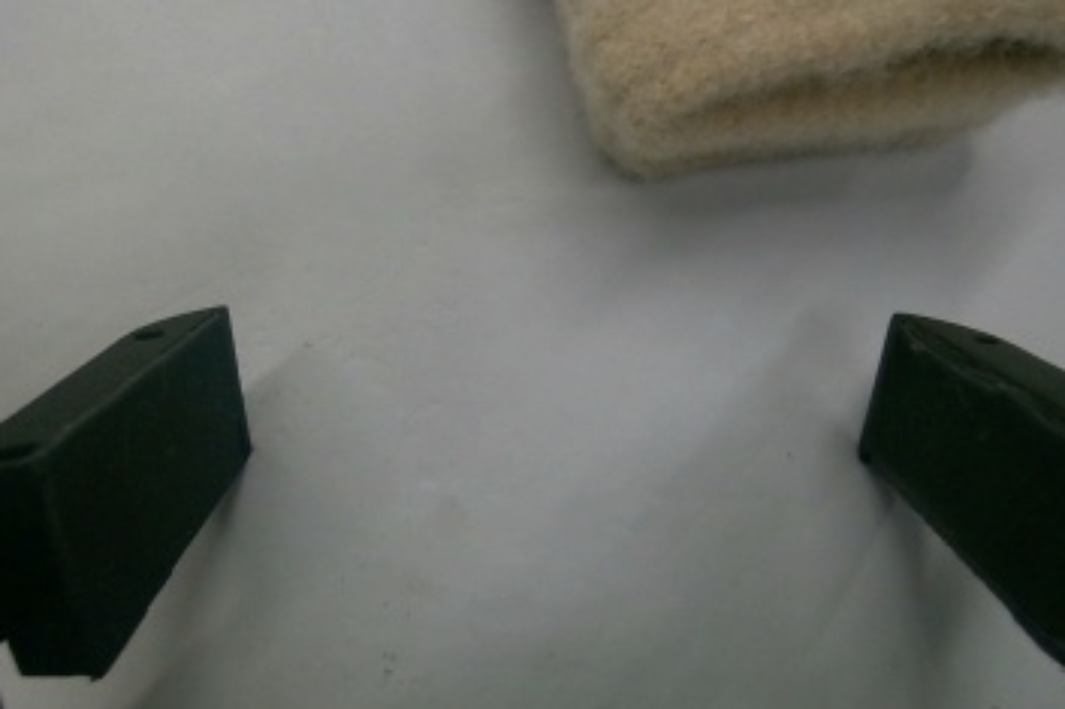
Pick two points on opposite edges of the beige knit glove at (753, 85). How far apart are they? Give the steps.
Physical size ≈ 7.5 cm
Edges: (580, 85), (1060, 85)
Size in pixels = 1060 − 580 = 480 px
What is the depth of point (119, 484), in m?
0.064
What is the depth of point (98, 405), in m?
0.062
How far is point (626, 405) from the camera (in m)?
0.100
